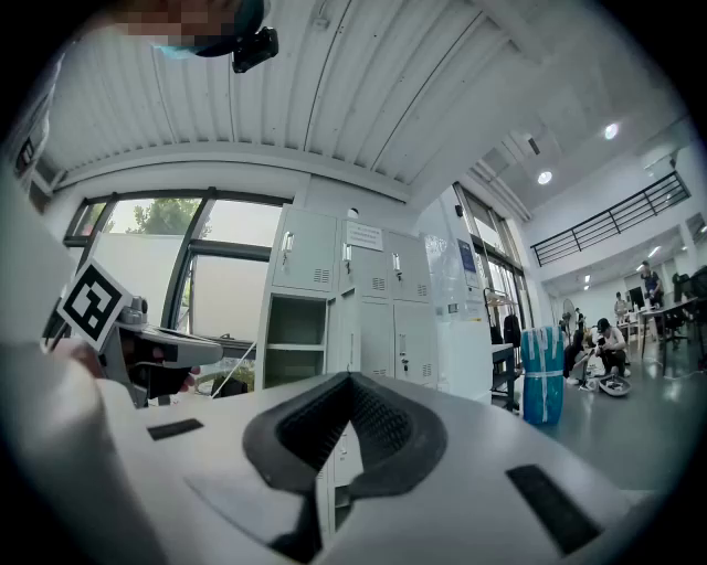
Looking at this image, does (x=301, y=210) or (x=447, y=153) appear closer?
(x=301, y=210)

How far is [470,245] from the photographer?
215.4 centimetres

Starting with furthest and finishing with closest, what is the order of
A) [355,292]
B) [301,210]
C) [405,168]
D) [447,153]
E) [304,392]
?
[405,168]
[447,153]
[301,210]
[355,292]
[304,392]

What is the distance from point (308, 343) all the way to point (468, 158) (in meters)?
2.009

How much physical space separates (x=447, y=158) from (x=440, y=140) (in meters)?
0.197

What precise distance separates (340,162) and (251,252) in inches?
49.27

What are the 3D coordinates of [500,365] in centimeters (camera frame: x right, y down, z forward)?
(191.1, 102.4, 161.6)

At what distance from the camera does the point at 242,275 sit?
134.6 centimetres

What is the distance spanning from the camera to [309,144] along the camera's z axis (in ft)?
4.201

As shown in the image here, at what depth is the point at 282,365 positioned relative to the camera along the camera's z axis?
0.917 m

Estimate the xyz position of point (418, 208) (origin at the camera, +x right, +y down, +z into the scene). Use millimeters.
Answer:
(776, -948, 1816)

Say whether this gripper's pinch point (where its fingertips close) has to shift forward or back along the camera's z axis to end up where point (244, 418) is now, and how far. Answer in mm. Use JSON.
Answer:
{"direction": "back", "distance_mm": 58}

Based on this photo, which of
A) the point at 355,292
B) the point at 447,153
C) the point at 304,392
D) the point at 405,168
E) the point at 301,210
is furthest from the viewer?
the point at 405,168

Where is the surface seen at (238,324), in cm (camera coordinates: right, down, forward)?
(-100.7, 33.3, 127.0)

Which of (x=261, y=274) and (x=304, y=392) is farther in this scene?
(x=261, y=274)

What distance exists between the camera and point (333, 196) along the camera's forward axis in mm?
1487

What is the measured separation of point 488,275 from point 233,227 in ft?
12.947

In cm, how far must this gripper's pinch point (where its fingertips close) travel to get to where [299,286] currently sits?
62.7

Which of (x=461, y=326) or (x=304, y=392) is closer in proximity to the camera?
(x=304, y=392)

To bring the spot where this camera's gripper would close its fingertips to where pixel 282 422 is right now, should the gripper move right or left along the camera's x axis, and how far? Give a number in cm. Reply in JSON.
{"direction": "left", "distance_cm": 2.1}

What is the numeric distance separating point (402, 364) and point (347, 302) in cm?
45.5

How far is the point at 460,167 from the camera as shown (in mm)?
1200

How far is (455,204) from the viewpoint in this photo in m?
2.374

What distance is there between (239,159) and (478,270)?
316.5cm

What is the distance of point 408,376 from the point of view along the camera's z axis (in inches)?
29.21

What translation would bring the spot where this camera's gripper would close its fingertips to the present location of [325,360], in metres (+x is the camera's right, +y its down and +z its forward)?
(-0.107, 0.245, 0.533)

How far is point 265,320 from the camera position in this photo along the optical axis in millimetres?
605
